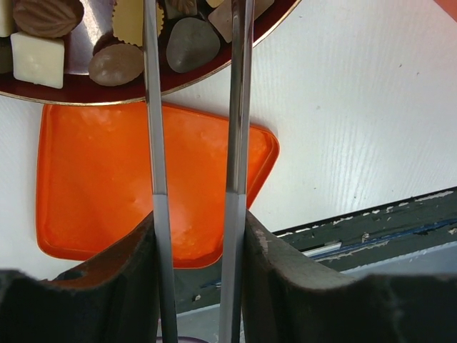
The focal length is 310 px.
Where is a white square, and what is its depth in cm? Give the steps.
Position in the image: (38, 53)
Endpoints: (32, 82), (41, 38)
Size in pixels = √((41 − 32)² + (82 − 38)²) = 45 px
Actual size ≈ 2.7 cm
Depth = focal length × actual size ÷ size in pixels = 310 × 2.7 ÷ 45 = 18.6 cm
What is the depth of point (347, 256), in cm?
41.0
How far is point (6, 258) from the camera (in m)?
0.308
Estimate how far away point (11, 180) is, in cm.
25.0
